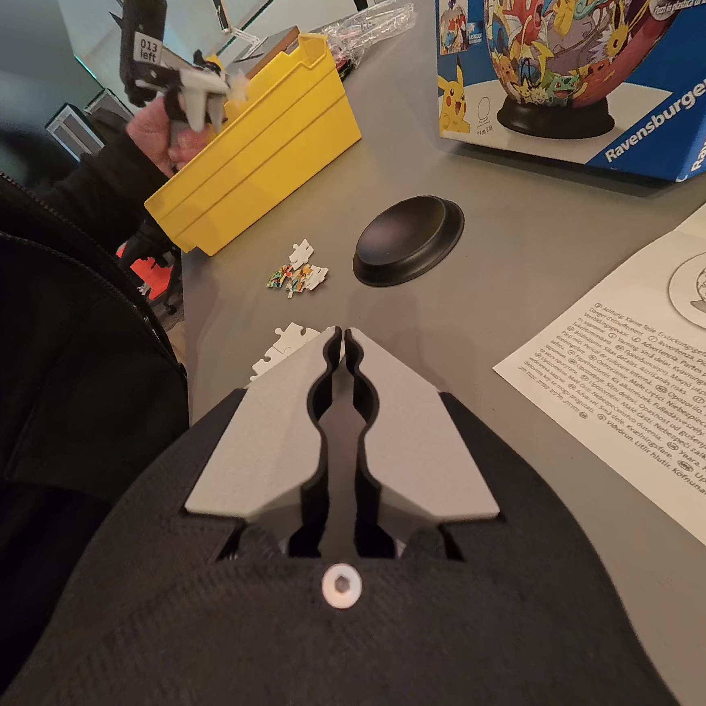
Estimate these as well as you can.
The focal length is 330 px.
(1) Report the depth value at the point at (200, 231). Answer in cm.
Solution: 44.2
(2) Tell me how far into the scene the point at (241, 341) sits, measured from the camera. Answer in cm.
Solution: 30.5
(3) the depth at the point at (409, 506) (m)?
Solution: 0.065
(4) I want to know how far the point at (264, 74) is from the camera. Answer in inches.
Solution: 19.8
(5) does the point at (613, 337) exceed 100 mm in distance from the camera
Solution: Yes
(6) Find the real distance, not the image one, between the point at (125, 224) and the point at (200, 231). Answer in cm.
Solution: 11.7
